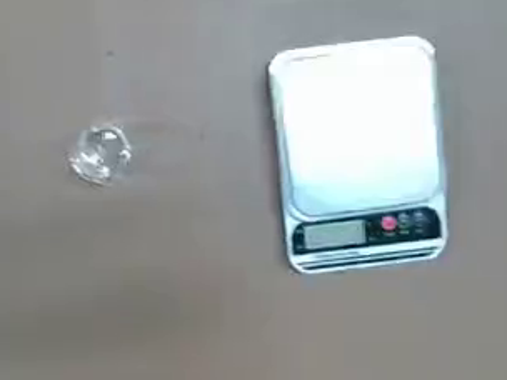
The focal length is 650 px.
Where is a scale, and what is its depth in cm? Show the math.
Pixel: (354, 105)
Edge pixels: (349, 44), (371, 266)
Apparent size = √((371 − 349)² + (266 − 44)²) = 223 px
True size ≈ 20.2 cm
Depth = focal length × true size ÷ apparent size = 650 × 20.2 ÷ 223 = 58.9 cm
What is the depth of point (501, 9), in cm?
58.2
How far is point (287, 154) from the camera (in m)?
0.57
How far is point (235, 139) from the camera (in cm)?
59.7
